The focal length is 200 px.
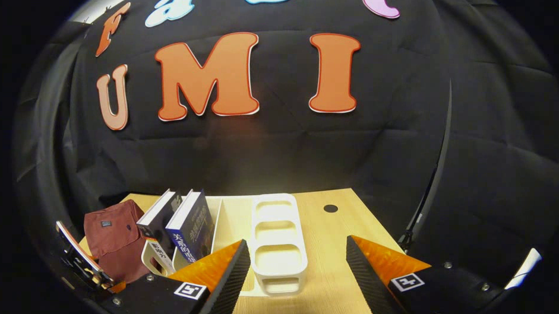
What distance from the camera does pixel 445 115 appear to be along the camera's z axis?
1.969 ft

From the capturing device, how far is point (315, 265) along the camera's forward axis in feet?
1.36

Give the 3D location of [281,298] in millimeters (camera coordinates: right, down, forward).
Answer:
(-1, 354, 313)

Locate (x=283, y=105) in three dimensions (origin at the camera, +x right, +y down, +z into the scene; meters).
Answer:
(0.010, -0.184, 0.588)

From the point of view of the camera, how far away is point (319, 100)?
58.0 centimetres

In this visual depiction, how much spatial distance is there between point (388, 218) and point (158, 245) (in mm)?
1010

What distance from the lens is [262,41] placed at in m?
0.49

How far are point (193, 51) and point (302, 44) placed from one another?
351 mm

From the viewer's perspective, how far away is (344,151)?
2.216ft

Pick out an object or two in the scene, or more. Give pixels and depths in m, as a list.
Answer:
- light wooden table (318,295): 0.314 m
- black cloth wall (288,148): 0.660 m

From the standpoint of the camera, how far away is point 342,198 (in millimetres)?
727

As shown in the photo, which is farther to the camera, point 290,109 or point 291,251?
point 290,109

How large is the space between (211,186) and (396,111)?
802 mm

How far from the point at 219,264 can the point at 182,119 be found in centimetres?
61.2

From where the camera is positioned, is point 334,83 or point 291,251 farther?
point 334,83

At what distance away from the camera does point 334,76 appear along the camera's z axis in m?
0.54

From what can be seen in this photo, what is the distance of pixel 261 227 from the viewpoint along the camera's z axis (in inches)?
15.16
